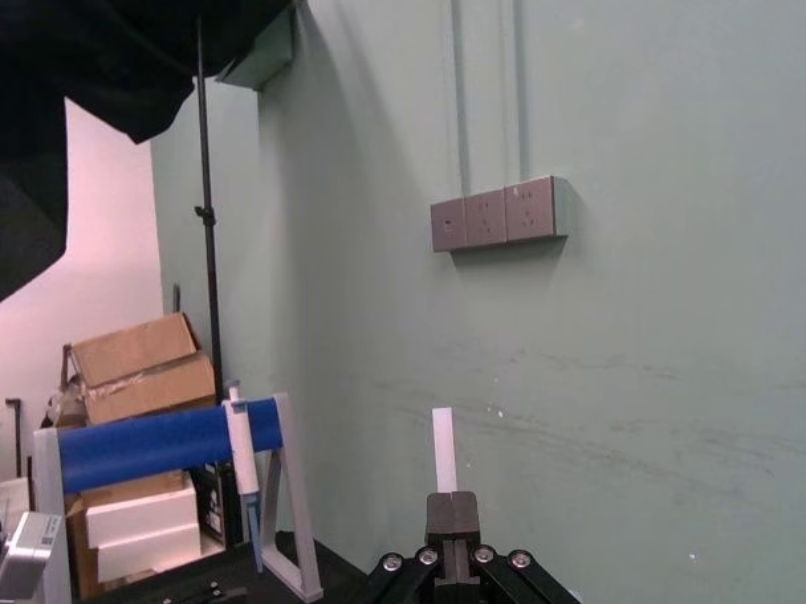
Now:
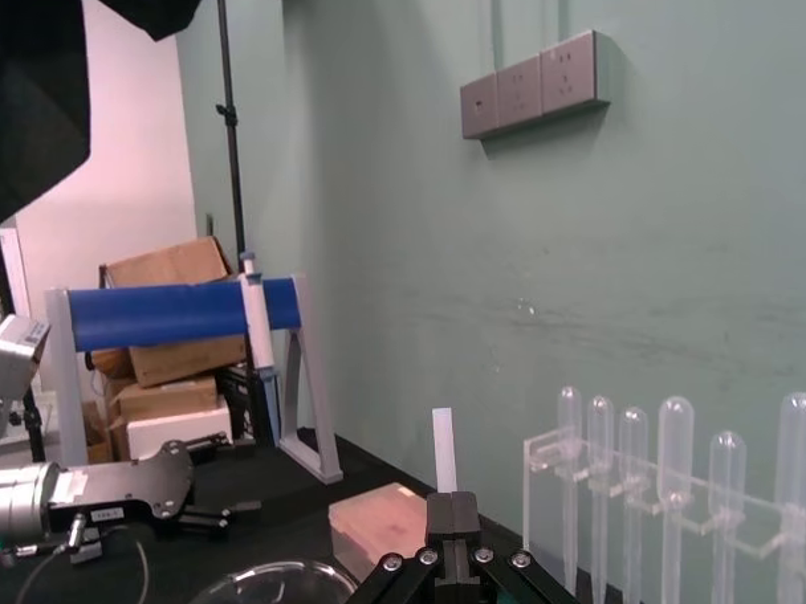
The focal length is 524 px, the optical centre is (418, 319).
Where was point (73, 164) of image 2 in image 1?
[49, 261]
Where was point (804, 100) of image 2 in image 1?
[732, 258]
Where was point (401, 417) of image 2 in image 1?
[373, 506]
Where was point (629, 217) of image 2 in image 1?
[588, 340]
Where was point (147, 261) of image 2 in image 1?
[114, 340]
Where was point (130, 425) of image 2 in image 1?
[90, 512]
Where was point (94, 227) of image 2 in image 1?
[57, 297]
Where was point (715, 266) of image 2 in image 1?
[665, 392]
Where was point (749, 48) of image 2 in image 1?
[685, 208]
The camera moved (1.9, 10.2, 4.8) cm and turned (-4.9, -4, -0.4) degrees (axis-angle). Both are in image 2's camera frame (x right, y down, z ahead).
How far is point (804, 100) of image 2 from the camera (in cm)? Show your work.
Same point in image 1: (732, 258)
Lens distortion: small
With the camera's turn undone = (732, 258) rotated by (4.9, 4, 0.4) degrees = (790, 211)
Parallax in y = 211 − 100 = 111 px
Pixels from centre = 211 − 319 = -108 px
Depth = (focal length × move down − pixels from centre × move ahead) ÷ parallax = (524 × 10.2 − (-108) × 4.8) ÷ 111 = (5344.8 − (-518.4)) ÷ 111 = 5863.2 ÷ 111 = 52.8 cm
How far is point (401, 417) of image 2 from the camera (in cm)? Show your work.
Same point in image 1: (373, 506)
Lens distortion: small
With the camera's turn undone = (373, 506) rotated by (4.9, 4, 0.4) degrees = (409, 456)
Parallax in y = 456 − 417 = 39 px
Pixels from centre = 456 − 319 = 137 px
Depth = (focal length × move down − pixels from centre × move ahead) ÷ parallax = (524 × 10.2 − 137 × 4.8) ÷ 39 = (5344.8 − 657.6) ÷ 39 = 4687.2 ÷ 39 = 120.2 cm
